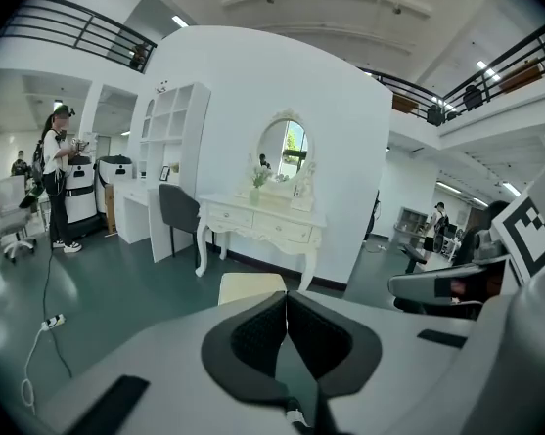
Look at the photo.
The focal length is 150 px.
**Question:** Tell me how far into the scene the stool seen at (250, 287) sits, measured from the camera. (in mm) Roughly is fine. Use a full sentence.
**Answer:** The stool seen at (250, 287) appears at a camera distance of 746 mm.

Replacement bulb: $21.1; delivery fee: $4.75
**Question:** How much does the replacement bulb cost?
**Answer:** The replacement bulb costs $21.1.

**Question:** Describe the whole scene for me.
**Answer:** This is a large, bright indoor space with a dark green floor, white walls and a railed upper level. An ornate white dressing table with an oval mirror stands against a wall, next to a white desk with shelves and a dark chair. People and equipment can be seen to the left and right, and a dark gripper is in the foreground.

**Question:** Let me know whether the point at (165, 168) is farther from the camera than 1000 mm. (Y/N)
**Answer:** Y

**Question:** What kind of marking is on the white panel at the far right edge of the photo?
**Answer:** A black and white square-patterned marker

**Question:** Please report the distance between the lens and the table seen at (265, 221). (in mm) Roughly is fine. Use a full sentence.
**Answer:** The table seen at (265, 221) sits 997 mm from the camera.

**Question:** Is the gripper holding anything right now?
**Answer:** No, the gripper doesn't appear to be holding anything.

